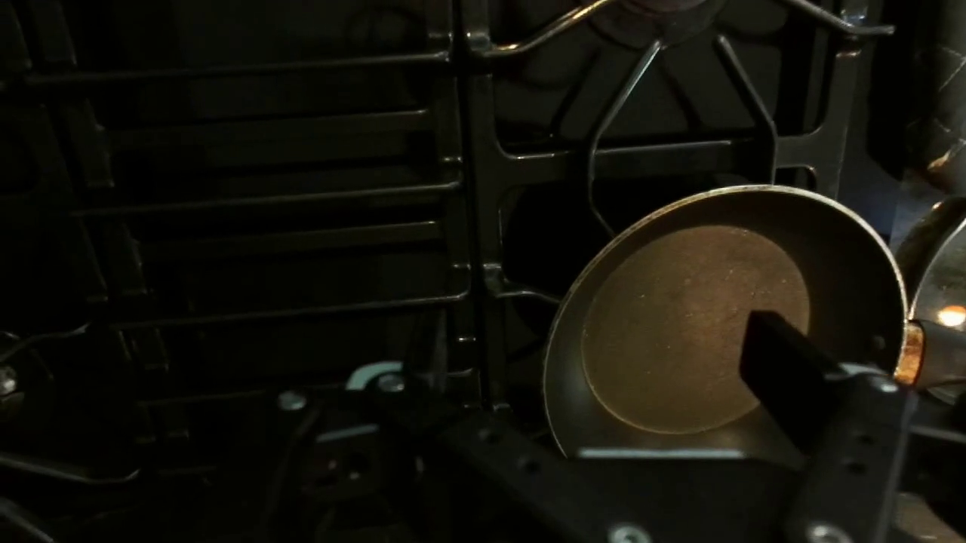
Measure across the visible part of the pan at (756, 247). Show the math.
Actual size ~ 18.9 cm
Opposite edges: (555, 319), (905, 323)
Size in pixels = sqrt((905 - 555)**2 + (323 - 319)**2) = 350 px
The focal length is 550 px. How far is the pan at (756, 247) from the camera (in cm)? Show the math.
Distance from the camera = focal length * actual size / size in pixels = 550 * 18.9 / 350 = 29.7 cm
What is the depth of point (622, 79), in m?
0.32
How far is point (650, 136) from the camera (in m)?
0.33
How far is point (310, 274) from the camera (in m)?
0.34
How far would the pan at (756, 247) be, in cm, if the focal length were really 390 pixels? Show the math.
Distance from the camera = focal length * actual size / size in pixels = 390 * 18.9 / 350 = 21.1 cm
